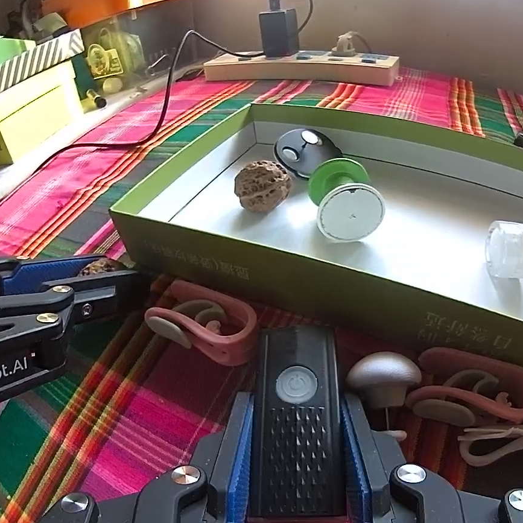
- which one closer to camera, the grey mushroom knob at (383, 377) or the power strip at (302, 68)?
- The grey mushroom knob is closest.
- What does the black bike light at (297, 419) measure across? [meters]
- My estimate is 0.026 m.
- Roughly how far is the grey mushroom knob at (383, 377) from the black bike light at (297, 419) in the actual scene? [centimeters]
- Roughly 3.0 cm.
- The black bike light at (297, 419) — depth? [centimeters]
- About 10.6 cm.
